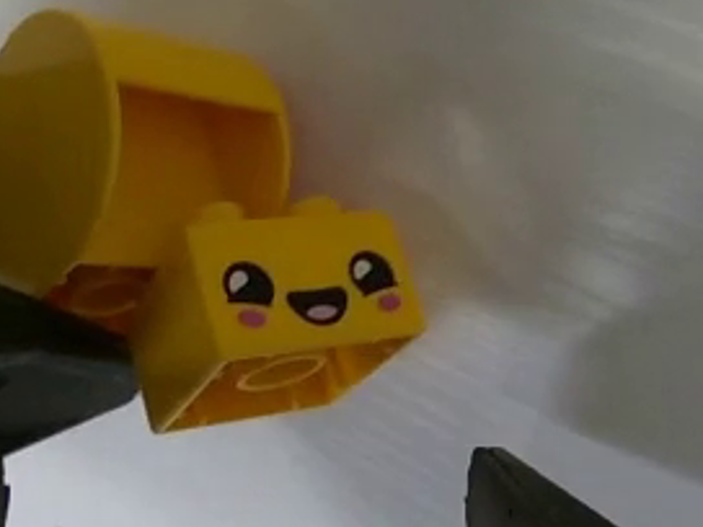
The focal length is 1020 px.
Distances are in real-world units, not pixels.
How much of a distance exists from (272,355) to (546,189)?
0.152 feet

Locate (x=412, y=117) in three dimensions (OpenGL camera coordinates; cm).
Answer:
(0.9, 2.1, -15.3)

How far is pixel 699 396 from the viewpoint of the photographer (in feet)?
0.479

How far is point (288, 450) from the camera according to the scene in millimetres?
191

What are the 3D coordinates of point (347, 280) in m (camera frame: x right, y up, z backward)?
(-0.001, -0.002, -0.139)

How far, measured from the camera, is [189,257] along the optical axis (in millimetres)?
132

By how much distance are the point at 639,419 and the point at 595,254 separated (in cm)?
2.6

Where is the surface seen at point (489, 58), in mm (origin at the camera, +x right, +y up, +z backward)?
(19, 28, -144)

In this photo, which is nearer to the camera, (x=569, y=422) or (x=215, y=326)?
(x=215, y=326)

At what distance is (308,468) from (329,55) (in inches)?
3.06

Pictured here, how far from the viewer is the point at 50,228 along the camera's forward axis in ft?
0.453

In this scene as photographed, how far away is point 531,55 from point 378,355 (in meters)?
0.047

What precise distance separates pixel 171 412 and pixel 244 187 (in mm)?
35

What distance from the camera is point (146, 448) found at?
0.694 ft

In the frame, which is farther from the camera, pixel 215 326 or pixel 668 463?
pixel 668 463

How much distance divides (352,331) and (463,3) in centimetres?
4.8

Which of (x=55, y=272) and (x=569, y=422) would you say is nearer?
(x=55, y=272)

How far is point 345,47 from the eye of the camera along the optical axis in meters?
0.154

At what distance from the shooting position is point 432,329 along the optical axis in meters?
0.164

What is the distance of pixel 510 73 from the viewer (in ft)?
0.469

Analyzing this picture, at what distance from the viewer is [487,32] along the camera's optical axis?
0.468 ft
